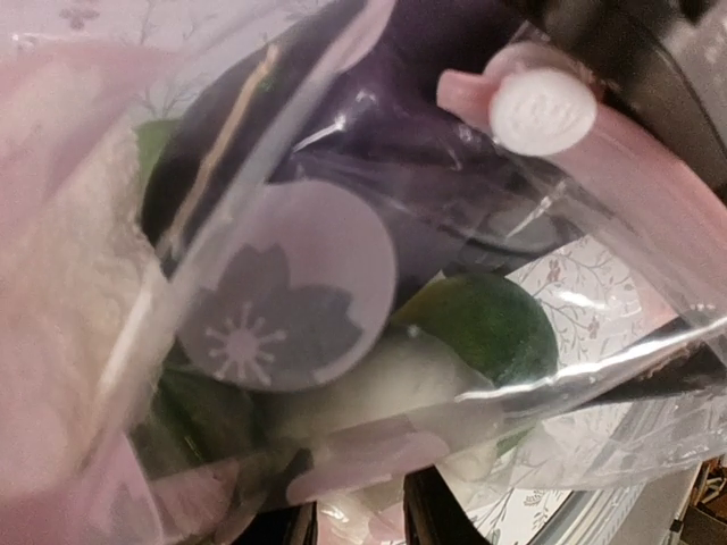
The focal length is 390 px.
> How much deeper does pixel (503, 497) sit in the image than pixel (240, 31), in cm? Number only.
6.8
> Based on this photo, what's the distance between pixel (93, 64) and pixel (64, 107), in cm? Number only.
1.9
> Need depth of pixel (93, 64) from the camera. In cm, please. Number only.
10.3
> How much distance separates the camera from pixel (64, 107), in cm? Number only.
9.9
